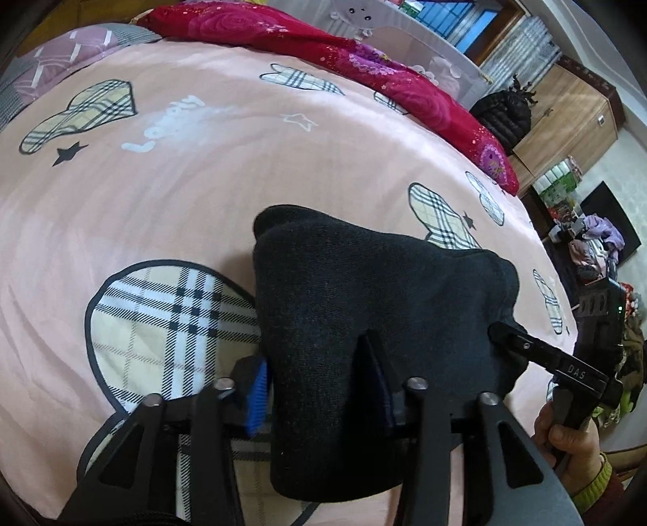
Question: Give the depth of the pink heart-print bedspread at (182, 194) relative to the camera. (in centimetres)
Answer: 17.9

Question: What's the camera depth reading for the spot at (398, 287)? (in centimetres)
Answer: 13.4

